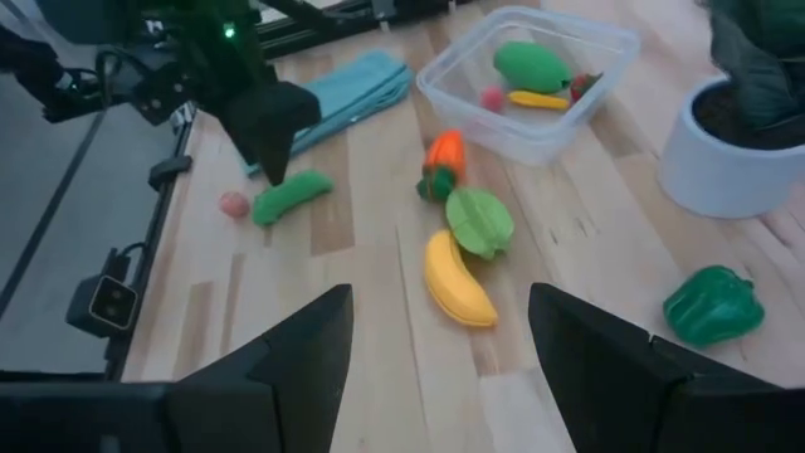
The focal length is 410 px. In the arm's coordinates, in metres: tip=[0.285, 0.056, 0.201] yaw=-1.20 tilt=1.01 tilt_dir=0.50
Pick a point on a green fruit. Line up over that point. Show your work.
Green fruit: pixel (478, 220)
Where the gripper would land: (483, 440)
Offset right in the picture ≈ 0.015 m
Offset up in the picture ≈ 0.160 m
Picture right, in the arm's axes = (cos(yaw), sin(yaw)) = (cos(-1.20), sin(-1.20)) = (0.362, -0.932)
Picture up, in the arm's axes = (-sin(yaw), cos(yaw)) = (0.932, 0.362)
Move = offset right × picture right + offset up × picture up = 0.015 × (0.362, -0.932) + 0.160 × (0.932, 0.362) = (0.155, 0.044) m
Goal = tip + move = (0.285, 0.056) + (0.155, 0.044) = (0.440, 0.100) m
Distance to move = √(0.155² + 0.044²) = 0.161 m
Already lined up (within 0.02 m)? 0.161 ≥ 0.02, so no
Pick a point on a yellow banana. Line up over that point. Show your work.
Yellow banana: pixel (455, 278)
Where the gripper would land: (483, 440)
Offset right in the picture ≈ -0.008 m
Offset up in the picture ≈ 0.112 m
Picture right, in the arm's axes = (cos(yaw), sin(yaw)) = (cos(-1.20), sin(-1.20)) = (0.362, -0.932)
Picture up, in the arm's axes = (-sin(yaw), cos(yaw)) = (0.932, 0.362)
Move = offset right × picture right + offset up × picture up = -0.008 × (0.362, -0.932) + 0.112 × (0.932, 0.362) = (0.101, 0.048) m
Goal = tip + move = (0.285, 0.056) + (0.101, 0.048) = (0.386, 0.104) m
Distance to move = √(0.101² + 0.048²) = 0.112 m
Already lined up (within 0.02 m)? 0.112 ≥ 0.02, so no
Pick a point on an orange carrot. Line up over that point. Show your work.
Orange carrot: pixel (442, 160)
Where the gripper would land: (483, 440)
Offset right in the picture ≈ -0.012 m
Offset up in the picture ≈ 0.237 m
Picture right, in the arm's axes = (cos(yaw), sin(yaw)) = (cos(-1.20), sin(-1.20)) = (0.362, -0.932)
Picture up, in the arm's axes = (-sin(yaw), cos(yaw)) = (0.932, 0.362)
Move = offset right × picture right + offset up × picture up = -0.012 × (0.362, -0.932) + 0.237 × (0.932, 0.362) = (0.217, 0.097) m
Goal = tip + move = (0.285, 0.056) + (0.217, 0.097) = (0.502, 0.153) m
Distance to move = √(0.217² + 0.097²) = 0.238 m
Already lined up (within 0.02 m)? 0.238 ≥ 0.02, so no
